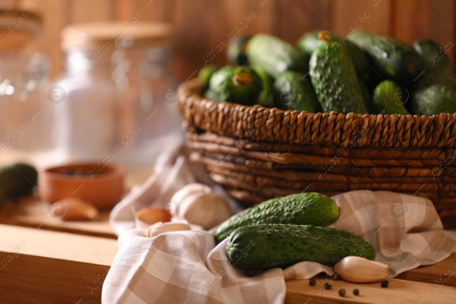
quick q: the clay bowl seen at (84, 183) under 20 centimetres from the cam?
No.

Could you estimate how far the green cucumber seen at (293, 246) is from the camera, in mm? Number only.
411

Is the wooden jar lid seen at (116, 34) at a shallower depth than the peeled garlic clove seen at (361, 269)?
No.

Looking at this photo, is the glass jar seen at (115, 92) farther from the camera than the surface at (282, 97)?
Yes.

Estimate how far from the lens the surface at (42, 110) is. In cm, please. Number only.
68.5

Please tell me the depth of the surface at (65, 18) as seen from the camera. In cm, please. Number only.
80.0

